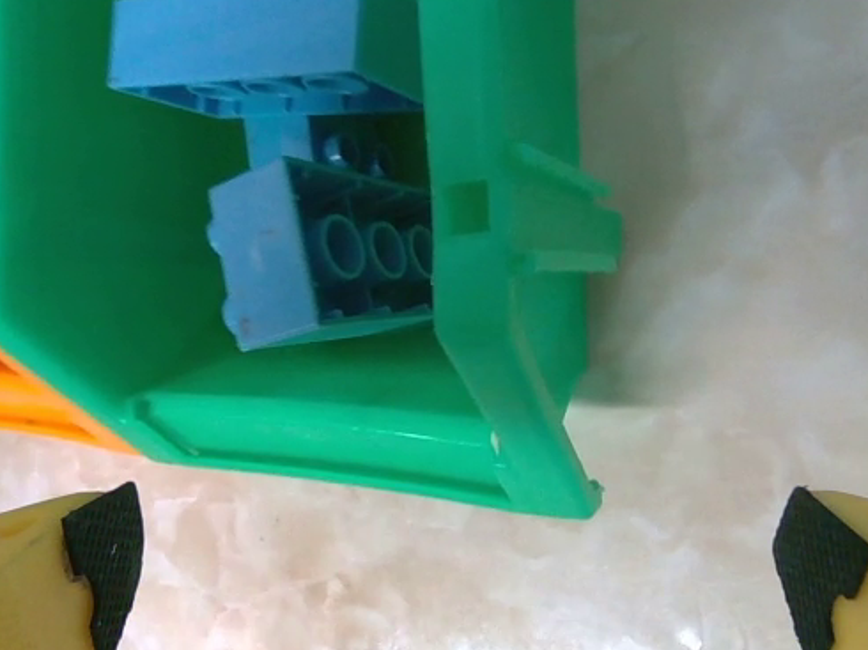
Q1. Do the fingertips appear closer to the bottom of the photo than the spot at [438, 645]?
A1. No.

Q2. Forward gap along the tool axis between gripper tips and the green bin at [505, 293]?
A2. 0.010 m.

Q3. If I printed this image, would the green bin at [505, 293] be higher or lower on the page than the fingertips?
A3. Higher.

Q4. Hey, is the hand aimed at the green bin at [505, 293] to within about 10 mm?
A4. no

